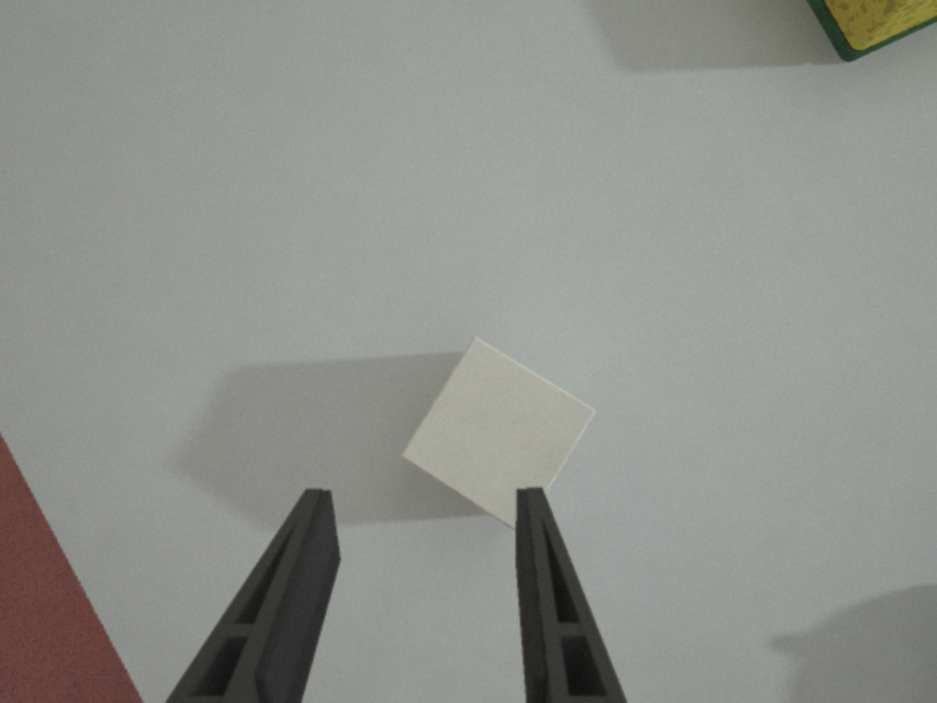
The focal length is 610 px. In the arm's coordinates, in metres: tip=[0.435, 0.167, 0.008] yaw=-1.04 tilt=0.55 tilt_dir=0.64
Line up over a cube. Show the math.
Cube: at (497, 431)
Going straight down, the gripper lands at: (460, 485)
Gap right in the image ≈ 0.010 m
Gap up in the image ≈ 0.015 m
Image right, in the arm's axes = (cos(yaw), sin(yaw)) = (cos(-1.04), sin(-1.04)) = (0.506, -0.862)
Image up, in the arm's axes = (-sin(yaw), cos(yaw)) = (0.862, 0.506)
Move = gap right · image right + gap up · image up = 0.010 · (0.506, -0.862) + 0.015 · (0.862, 0.506) = (0.018, -0.001) m
New position = tip + move = (0.435, 0.167) + (0.018, -0.001) = (0.453, 0.166) m
Distance to move = √(0.018² + (-0.001)²) = 0.018 m
Lined up before the move (within 0.02 m)? 0.018 < 0.02, so yes
